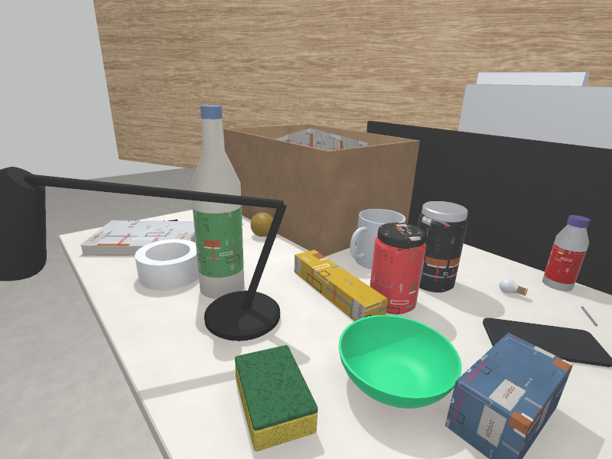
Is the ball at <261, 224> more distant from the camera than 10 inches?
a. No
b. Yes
b.
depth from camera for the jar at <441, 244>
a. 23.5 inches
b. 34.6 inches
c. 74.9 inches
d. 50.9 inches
a.
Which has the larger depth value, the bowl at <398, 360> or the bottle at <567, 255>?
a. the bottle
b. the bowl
a.
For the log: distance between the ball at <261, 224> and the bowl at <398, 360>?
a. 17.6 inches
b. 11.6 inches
a.
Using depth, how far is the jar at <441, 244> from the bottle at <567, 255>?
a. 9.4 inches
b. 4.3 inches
a.
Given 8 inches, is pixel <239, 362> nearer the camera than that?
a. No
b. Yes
a.
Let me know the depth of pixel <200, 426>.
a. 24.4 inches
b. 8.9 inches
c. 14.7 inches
c.
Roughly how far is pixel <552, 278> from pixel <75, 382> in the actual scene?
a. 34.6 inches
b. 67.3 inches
b.
